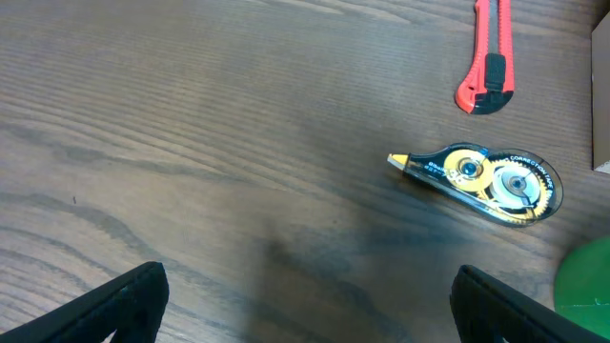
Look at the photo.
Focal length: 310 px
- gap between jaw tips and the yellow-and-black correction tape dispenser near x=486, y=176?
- around 0.162 metres
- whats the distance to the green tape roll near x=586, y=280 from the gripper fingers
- around 0.159 metres
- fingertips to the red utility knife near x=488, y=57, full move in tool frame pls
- 0.151 metres right, 0.046 metres up, 0.200 metres forward
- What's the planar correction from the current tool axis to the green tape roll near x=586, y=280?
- 0.144 metres right, 0.047 metres down
